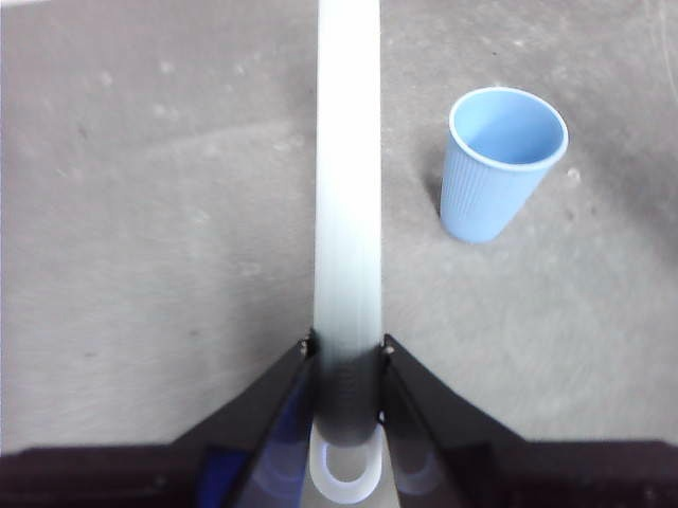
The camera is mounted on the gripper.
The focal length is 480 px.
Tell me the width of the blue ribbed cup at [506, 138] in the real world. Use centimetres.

7.5 centimetres, roughly.

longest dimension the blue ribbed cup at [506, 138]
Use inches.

around 4.5 inches

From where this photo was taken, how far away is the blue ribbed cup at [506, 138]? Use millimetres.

The blue ribbed cup at [506, 138] sits about 387 millimetres away.

